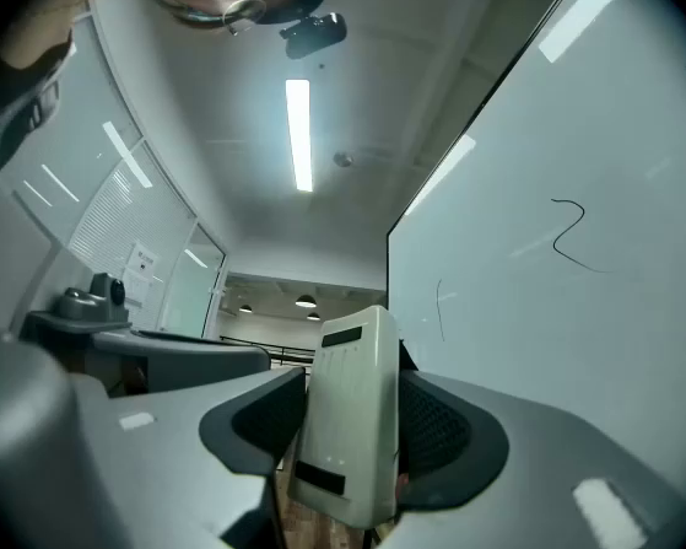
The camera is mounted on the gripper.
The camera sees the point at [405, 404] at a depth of 0.07 metres.
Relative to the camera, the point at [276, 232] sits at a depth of 2.91 metres.
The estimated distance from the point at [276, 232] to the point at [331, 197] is 1.17 metres.
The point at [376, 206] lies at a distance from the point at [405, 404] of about 2.50 metres.
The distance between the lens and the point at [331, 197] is 2.28 metres.
